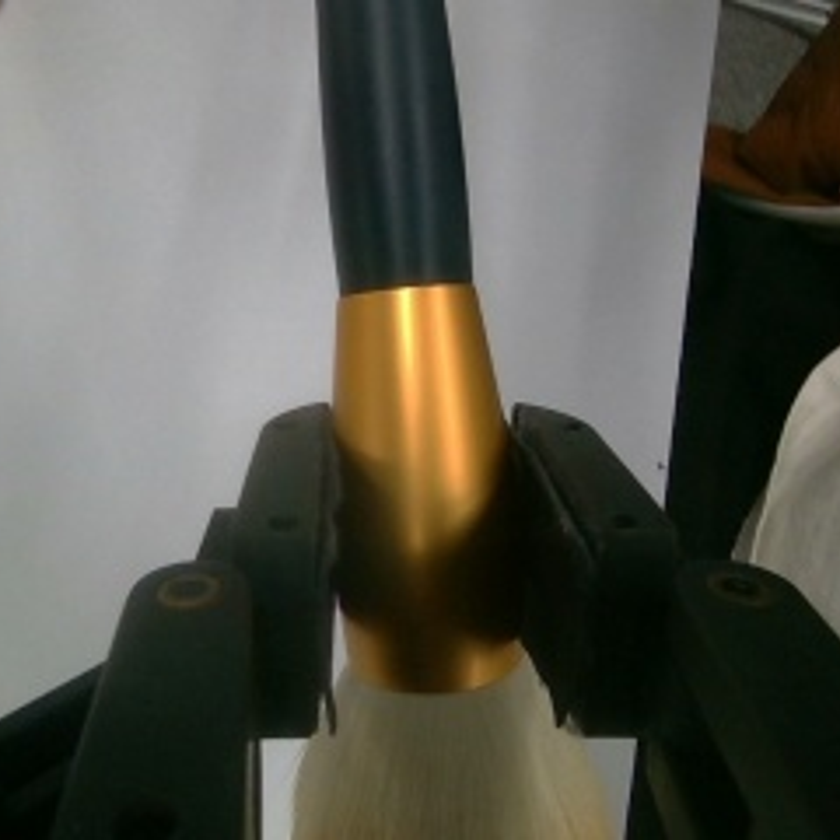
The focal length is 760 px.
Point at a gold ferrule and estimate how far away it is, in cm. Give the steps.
Pixel: (428, 586)
Opposite edges: (413, 290), (433, 692)
Apparent size = sqrt((433 - 413)**2 + (692 - 290)**2) = 402 px
True size ~ 4.2 cm
Distance = focal length * true size / apparent size = 760 * 4.2 / 402 = 7.9 cm
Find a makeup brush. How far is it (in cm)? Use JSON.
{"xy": [446, 761], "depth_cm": 7.7}
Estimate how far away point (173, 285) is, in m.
0.213
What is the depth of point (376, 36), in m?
0.072
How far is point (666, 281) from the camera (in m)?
0.233
